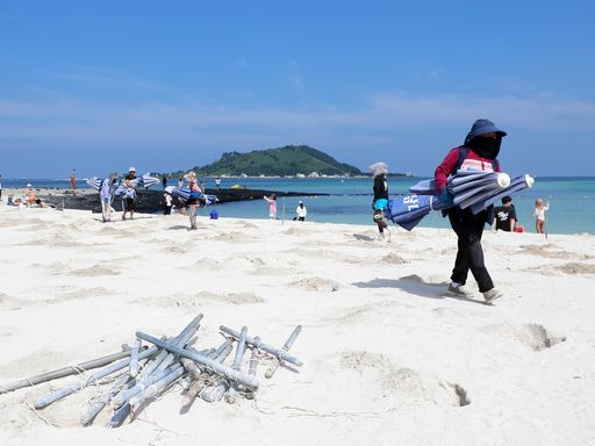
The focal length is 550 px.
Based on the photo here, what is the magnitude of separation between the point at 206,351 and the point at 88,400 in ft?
3.21

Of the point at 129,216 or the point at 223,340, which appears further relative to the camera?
the point at 129,216

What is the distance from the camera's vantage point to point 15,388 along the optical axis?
3.76 meters

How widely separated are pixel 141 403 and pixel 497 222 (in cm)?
1499

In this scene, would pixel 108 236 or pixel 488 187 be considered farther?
pixel 108 236

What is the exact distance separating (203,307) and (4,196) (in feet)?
158

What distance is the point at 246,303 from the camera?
6.25 meters

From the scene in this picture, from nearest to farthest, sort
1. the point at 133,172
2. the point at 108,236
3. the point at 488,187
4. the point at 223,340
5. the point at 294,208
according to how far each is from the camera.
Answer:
1. the point at 223,340
2. the point at 488,187
3. the point at 108,236
4. the point at 133,172
5. the point at 294,208

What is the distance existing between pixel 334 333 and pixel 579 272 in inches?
198

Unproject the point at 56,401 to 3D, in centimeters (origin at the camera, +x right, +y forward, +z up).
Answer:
(-161, 358, -119)

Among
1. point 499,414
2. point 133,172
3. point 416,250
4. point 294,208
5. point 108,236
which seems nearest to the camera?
point 499,414

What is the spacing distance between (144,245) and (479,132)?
27.0 ft

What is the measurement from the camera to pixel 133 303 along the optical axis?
629 cm

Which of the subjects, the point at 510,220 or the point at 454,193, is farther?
the point at 510,220

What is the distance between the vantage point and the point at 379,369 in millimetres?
4141

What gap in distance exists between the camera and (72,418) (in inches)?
136

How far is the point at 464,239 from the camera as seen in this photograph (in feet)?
21.0

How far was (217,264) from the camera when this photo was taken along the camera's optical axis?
9028mm

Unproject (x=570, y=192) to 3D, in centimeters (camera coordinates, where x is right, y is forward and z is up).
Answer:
(3263, 6697, 369)

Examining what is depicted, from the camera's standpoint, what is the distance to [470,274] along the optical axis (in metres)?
8.22

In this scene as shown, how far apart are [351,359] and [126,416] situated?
5.76 ft

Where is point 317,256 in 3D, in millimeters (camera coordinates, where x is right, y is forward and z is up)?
(386, 10473, -635)

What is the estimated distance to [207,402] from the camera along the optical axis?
3.64 metres
